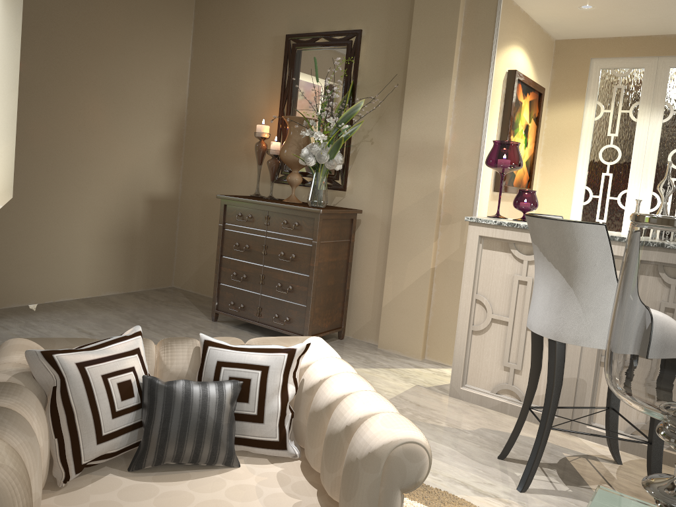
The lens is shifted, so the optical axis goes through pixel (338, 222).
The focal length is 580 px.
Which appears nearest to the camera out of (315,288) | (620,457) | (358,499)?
(358,499)

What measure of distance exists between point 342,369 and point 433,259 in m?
1.97

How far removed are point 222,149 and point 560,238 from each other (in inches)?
115

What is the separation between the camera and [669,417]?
31.3 inches

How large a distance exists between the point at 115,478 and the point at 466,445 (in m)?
1.51

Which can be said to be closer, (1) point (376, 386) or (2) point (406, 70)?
(1) point (376, 386)

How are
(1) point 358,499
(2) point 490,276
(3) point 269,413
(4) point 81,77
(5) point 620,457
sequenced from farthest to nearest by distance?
(4) point 81,77 → (2) point 490,276 → (5) point 620,457 → (3) point 269,413 → (1) point 358,499

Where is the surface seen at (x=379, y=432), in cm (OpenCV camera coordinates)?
(8, 39, 109)

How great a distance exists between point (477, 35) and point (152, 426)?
269cm

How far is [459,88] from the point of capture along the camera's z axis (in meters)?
3.24

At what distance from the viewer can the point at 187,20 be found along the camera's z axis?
441cm

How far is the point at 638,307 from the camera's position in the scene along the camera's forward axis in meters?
0.83

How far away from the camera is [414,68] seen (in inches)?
131

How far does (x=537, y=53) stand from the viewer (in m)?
3.71

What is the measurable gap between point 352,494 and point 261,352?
1.39 feet

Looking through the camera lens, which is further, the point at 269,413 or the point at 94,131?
the point at 94,131

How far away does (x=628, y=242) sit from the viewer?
0.89 metres

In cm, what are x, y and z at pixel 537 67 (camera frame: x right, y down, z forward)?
(128, -99, 376)

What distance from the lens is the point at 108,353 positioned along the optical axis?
49.4 inches

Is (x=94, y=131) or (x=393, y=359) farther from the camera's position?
(x=94, y=131)

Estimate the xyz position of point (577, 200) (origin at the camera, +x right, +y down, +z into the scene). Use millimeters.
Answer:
(1614, -147, 3933)

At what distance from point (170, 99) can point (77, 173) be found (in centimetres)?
92

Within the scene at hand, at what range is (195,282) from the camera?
448 centimetres
